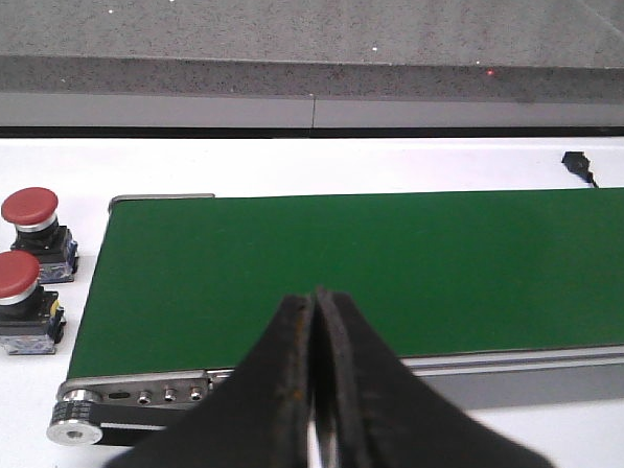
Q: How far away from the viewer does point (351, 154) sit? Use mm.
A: Approximately 573 millimetres
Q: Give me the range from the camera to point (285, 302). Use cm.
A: Approximately 11.1 centimetres
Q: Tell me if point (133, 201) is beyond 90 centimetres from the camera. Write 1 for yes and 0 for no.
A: 0
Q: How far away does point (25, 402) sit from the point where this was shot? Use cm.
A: Approximately 34.6 centimetres
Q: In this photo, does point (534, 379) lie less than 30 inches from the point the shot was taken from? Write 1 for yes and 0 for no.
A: 1
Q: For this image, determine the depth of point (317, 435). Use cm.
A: Approximately 10.9 centimetres
